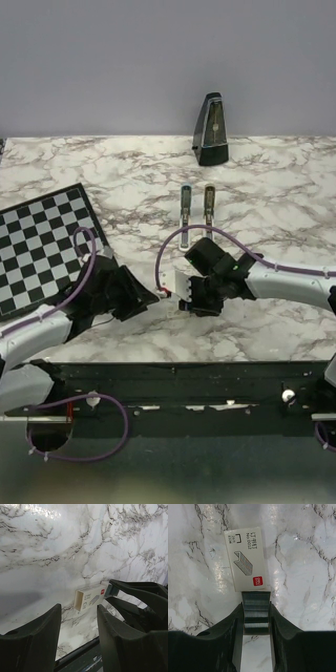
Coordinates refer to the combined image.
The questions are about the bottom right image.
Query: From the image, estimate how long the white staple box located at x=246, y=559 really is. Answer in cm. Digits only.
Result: 5.3
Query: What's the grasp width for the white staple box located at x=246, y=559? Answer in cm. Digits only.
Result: 2.9
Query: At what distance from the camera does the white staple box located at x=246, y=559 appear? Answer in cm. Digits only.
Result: 11.9
